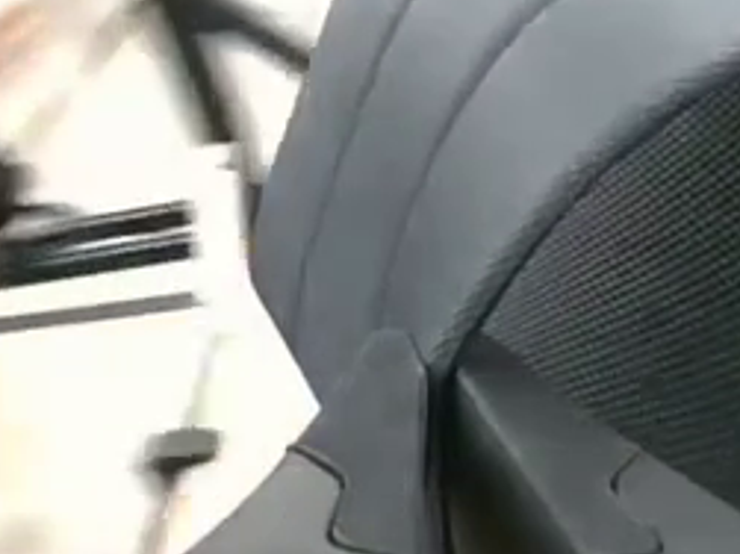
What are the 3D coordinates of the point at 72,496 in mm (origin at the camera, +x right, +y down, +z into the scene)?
(-562, 411, 1809)

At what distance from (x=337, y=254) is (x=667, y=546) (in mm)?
71

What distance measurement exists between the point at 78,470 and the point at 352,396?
1906mm

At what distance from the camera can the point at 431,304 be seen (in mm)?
100

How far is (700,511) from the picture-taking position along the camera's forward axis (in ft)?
0.218

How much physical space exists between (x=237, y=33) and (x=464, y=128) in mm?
645

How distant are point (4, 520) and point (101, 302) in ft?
2.237

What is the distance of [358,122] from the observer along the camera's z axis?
12.1 cm

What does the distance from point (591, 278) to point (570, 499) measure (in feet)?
0.264

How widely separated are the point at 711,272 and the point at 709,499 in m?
0.067

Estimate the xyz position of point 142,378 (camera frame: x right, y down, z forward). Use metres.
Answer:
(-0.492, 0.217, 2.067)

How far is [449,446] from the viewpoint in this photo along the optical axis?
9.1cm

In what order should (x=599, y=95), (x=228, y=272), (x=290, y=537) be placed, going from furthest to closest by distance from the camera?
(x=228, y=272) → (x=599, y=95) → (x=290, y=537)

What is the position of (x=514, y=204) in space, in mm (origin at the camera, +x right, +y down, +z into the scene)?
(14, -7, 91)

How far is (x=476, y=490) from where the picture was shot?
0.086 metres

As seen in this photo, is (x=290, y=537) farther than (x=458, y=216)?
No

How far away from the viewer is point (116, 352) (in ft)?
7.142

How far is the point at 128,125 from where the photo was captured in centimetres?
313.8

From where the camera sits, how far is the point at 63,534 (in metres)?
1.733

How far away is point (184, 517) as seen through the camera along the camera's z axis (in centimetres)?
60.1

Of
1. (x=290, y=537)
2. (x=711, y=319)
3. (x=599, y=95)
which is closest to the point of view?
(x=290, y=537)

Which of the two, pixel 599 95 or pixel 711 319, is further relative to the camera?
pixel 711 319
